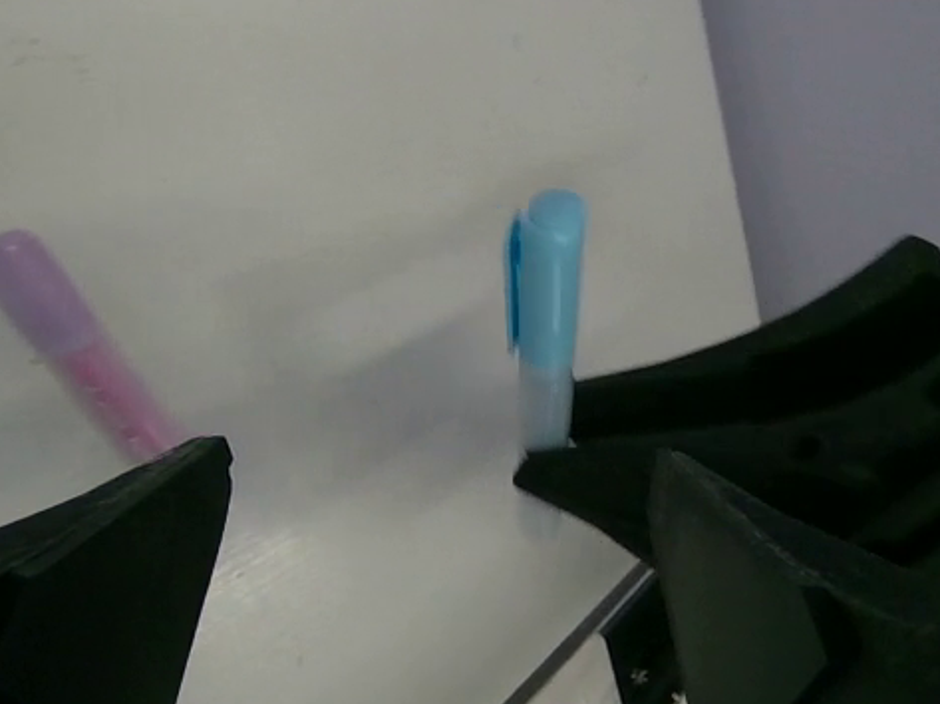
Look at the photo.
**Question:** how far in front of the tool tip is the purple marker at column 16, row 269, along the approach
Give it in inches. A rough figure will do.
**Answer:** 4 in

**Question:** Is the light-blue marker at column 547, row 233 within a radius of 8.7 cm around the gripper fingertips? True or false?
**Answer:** true

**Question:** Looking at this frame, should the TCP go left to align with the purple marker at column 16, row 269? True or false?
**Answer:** true

